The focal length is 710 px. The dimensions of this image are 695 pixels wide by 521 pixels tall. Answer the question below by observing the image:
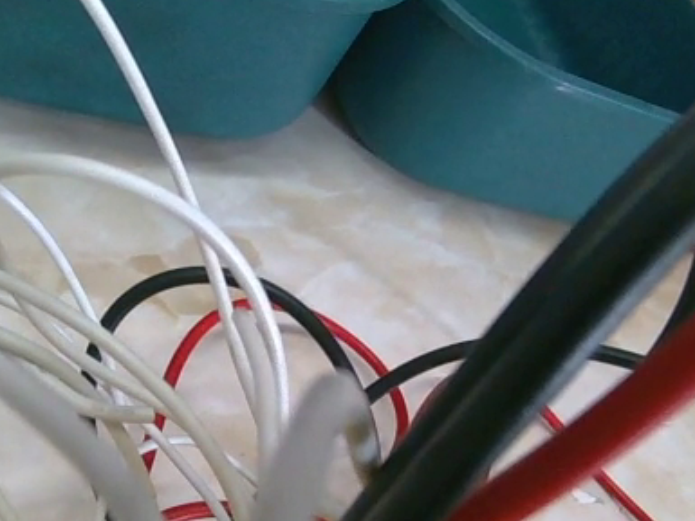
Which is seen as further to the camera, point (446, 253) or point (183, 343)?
point (446, 253)

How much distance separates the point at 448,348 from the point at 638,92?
18.3 centimetres

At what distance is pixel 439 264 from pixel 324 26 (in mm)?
94

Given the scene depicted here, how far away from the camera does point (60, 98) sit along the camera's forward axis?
7.49 inches

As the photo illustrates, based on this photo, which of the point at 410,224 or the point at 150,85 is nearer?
the point at 150,85

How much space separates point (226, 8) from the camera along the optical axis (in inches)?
6.72

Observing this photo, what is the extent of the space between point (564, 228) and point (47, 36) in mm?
210

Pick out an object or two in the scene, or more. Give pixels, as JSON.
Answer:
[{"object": "tangled wires", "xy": [582, 296]}]

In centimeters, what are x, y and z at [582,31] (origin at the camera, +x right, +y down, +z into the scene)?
(11.5, -11.2, 37.3)

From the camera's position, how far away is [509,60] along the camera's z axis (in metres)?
0.212

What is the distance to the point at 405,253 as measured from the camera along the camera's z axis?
0.242 m

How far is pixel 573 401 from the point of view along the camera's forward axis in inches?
9.37

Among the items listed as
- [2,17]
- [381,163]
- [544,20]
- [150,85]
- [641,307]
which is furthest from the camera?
[544,20]

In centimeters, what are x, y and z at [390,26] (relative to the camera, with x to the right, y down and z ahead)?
(1.3, -7.3, 22.9)

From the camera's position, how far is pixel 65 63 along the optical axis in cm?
17.9

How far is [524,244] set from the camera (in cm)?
27.9

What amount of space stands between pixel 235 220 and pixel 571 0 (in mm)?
253

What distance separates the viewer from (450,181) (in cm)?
26.0
